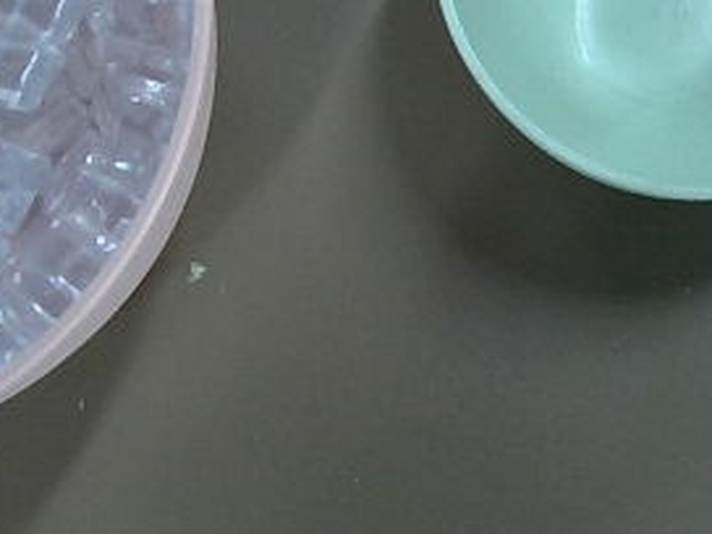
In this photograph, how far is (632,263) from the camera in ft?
1.118

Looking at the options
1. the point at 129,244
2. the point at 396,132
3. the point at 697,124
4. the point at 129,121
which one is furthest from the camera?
the point at 396,132

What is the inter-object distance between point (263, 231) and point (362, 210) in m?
0.029

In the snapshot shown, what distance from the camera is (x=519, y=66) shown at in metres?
0.321

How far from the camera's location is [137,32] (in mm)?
305

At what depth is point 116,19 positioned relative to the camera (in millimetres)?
310

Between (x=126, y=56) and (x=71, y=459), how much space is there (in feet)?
0.381

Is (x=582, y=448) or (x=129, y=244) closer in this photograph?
(x=129, y=244)

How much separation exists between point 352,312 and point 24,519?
0.350 ft

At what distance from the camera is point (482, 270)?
1.132 feet

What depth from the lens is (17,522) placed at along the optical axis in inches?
13.69

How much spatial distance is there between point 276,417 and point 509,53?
0.120 meters

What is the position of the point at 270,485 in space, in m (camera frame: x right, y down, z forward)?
(-0.023, 0.061, 0.341)

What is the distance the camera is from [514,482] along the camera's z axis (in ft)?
1.097

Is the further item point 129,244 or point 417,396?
point 417,396

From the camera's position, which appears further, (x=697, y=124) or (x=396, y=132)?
(x=396, y=132)

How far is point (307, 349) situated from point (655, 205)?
0.108m

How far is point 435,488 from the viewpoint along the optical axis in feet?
1.103

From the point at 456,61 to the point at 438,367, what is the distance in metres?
0.091

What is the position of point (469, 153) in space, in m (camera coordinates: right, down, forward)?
(0.033, -0.033, 0.351)

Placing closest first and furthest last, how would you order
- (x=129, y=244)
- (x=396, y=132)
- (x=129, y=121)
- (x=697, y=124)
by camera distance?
(x=129, y=244) < (x=129, y=121) < (x=697, y=124) < (x=396, y=132)

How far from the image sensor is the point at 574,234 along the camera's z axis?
34.4 cm

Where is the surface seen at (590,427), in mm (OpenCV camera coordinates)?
(66, 45, 334)
